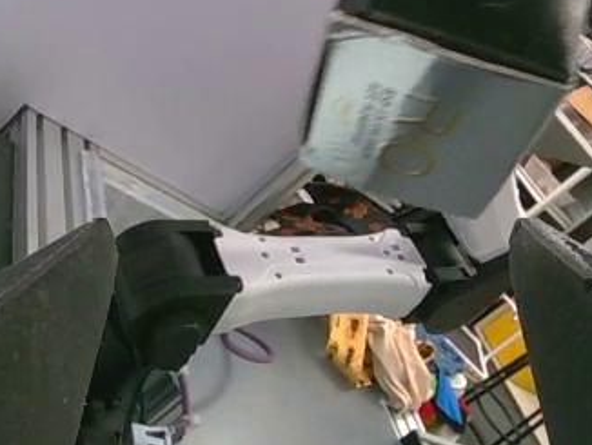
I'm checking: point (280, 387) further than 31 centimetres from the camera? Yes
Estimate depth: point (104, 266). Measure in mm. Depth: 146 millimetres.
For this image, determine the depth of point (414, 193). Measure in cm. Its depth is about 13.8 centimetres.
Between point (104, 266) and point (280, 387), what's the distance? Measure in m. My estimate is 0.628 metres.
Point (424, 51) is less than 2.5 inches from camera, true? No
